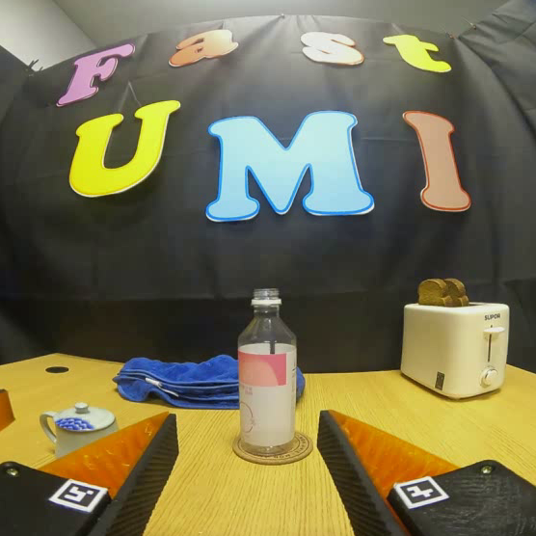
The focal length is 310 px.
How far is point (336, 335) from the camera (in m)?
0.600
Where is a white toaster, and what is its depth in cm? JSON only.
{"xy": [457, 336], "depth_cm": 36.6}
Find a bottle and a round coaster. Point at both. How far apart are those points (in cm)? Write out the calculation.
Bottle: pixel (268, 341), depth ≈ 27.8 cm
Round coaster: pixel (289, 457), depth ≈ 27.0 cm
Gap across the image ≈ 14.1 cm
Depth gap = 27.8 - 27.0 = 0.8 cm
Distance = √(gap across the image² + depth gap²) = √(14.1² + 0.8²) = 14.1 cm
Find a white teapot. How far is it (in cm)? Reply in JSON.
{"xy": [84, 423], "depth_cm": 21.8}
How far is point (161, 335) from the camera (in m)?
0.669
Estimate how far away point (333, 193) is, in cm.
60.5
